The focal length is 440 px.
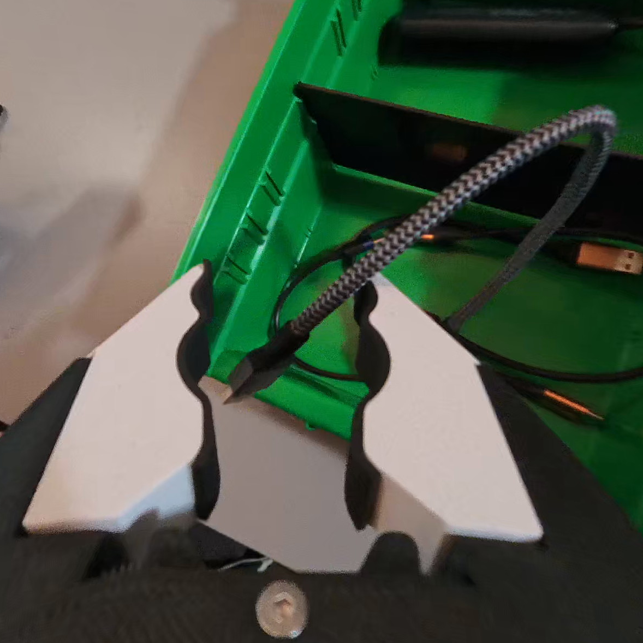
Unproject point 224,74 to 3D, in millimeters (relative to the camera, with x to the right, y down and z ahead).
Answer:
(-75, -186, 317)

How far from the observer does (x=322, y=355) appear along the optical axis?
269 millimetres

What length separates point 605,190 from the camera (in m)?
0.20

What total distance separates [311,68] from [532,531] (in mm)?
221

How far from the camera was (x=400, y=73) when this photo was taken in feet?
0.95

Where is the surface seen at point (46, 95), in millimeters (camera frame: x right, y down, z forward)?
(-237, -194, 348)

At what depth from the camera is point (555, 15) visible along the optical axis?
247mm

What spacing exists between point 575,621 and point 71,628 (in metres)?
0.06

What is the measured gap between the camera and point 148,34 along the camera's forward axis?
33.7 cm

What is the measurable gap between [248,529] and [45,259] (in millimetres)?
248

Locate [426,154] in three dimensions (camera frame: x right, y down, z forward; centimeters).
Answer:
(5.2, -8.6, 22.7)

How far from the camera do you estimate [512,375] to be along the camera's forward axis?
245 millimetres

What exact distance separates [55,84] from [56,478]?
408 millimetres

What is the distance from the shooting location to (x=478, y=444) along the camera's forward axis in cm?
7.7

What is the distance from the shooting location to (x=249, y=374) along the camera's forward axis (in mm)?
144

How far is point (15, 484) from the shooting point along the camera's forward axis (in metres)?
0.06

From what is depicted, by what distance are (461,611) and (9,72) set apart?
1.633 feet
